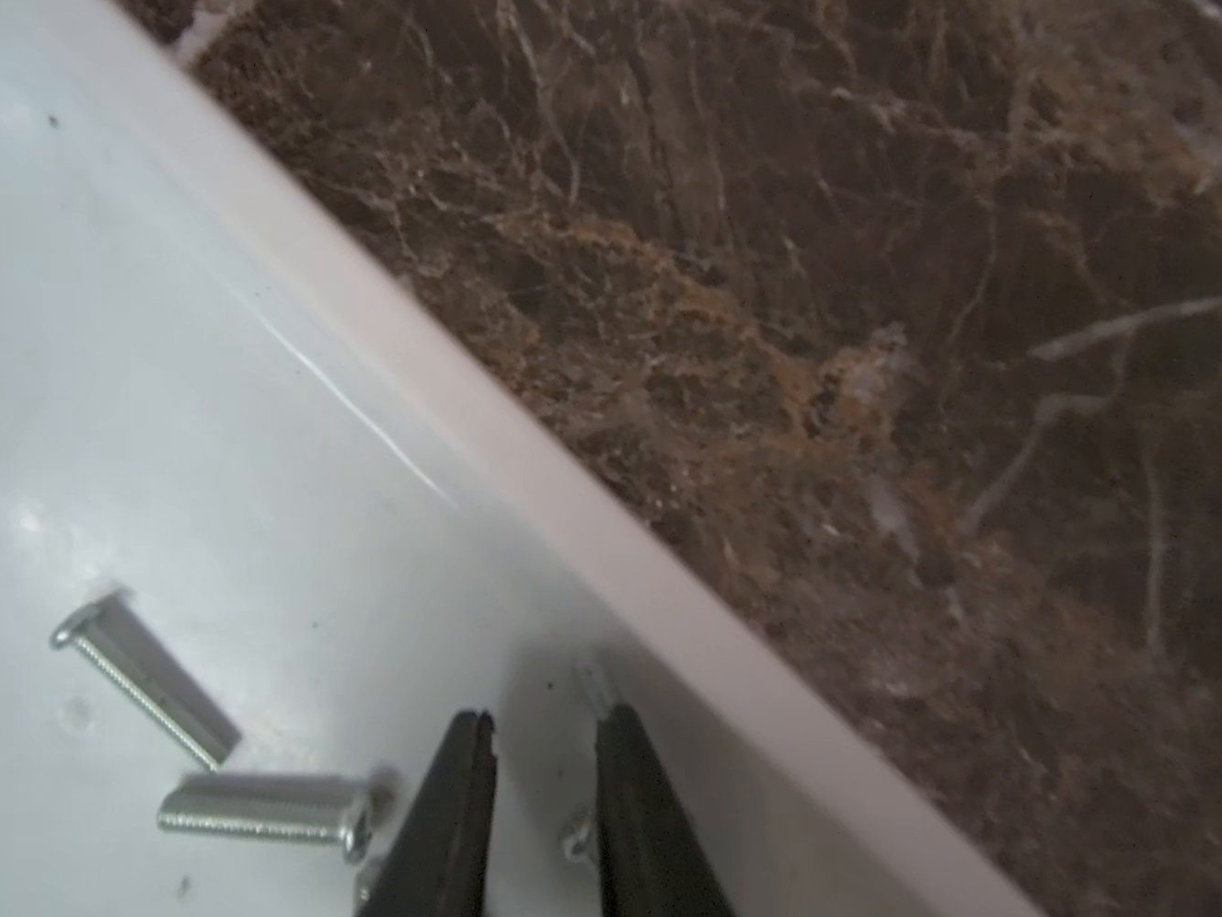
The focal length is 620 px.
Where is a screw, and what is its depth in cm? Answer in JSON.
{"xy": [245, 805], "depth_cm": 10.1}
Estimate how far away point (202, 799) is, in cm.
10.2
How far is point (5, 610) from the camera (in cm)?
10.2
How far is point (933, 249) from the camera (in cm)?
11.8
